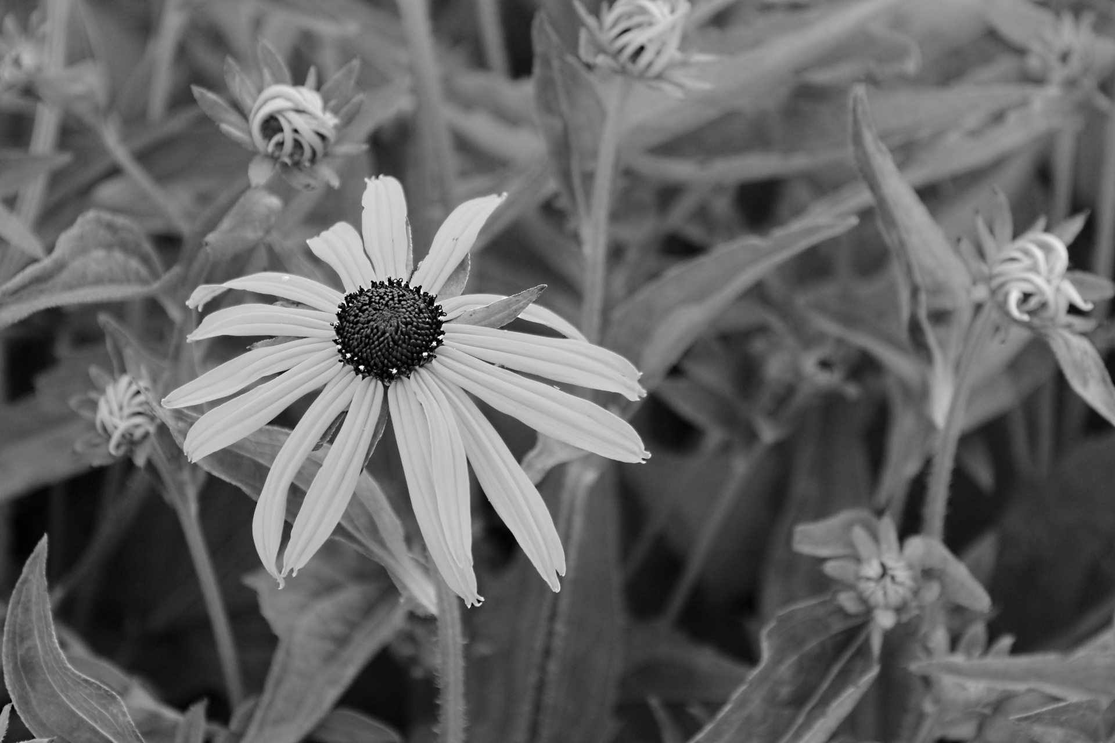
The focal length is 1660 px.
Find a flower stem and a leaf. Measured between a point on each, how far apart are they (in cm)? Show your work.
Flower stem: pixel (601, 209), depth ~ 29.7 cm
Leaf: pixel (701, 294), depth ~ 30.7 cm
Gap across the image ~ 2.4 cm
Depth gap = 30.7 - 29.7 = 1.0 cm
Straight-line distance = sqrt(gap across the image**2 + depth gap**2) = sqrt(2.4**2 + 1.0**2) = 2.6 cm
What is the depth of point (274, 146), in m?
0.27
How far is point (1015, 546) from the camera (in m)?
0.38
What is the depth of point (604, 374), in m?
0.24
